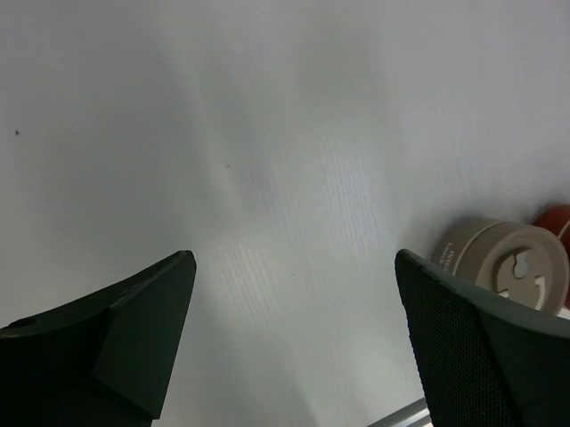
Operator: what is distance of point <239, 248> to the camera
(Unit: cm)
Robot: That's 30 cm.
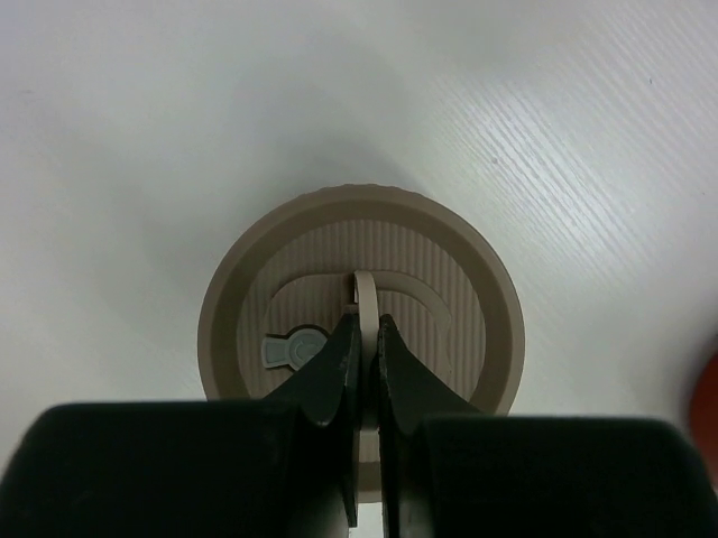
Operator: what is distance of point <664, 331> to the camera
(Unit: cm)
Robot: That's 22 cm.
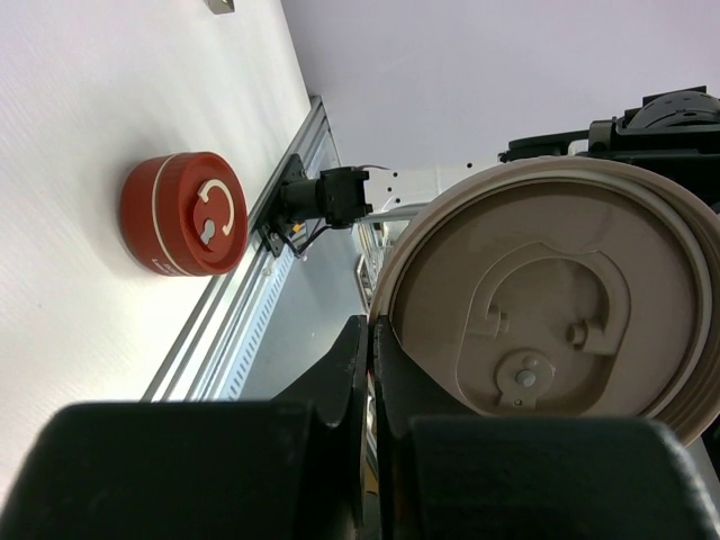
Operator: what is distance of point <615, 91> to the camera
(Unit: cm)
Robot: That's 81 cm.
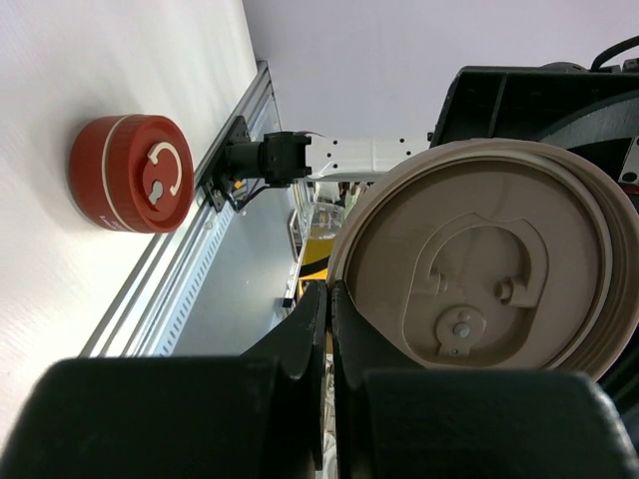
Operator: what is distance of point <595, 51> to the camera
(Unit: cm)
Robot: That's 75 cm.
